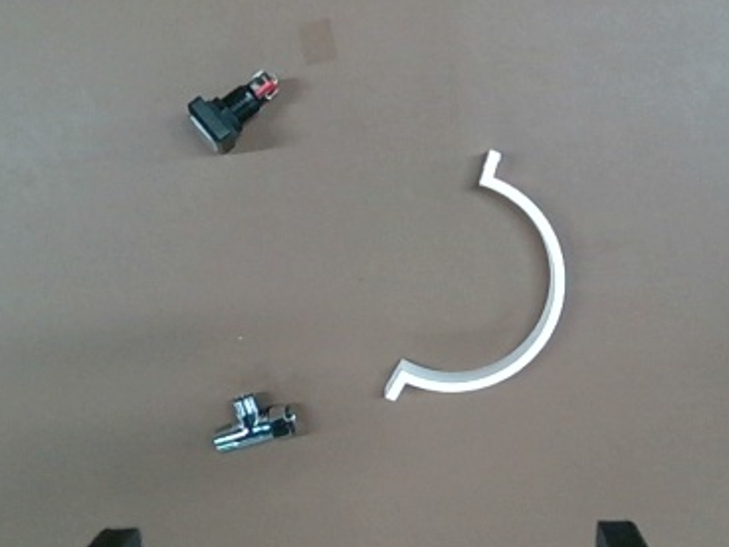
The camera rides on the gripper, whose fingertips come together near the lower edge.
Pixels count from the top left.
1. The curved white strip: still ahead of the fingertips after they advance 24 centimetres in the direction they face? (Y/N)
Y
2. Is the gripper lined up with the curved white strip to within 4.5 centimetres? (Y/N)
N
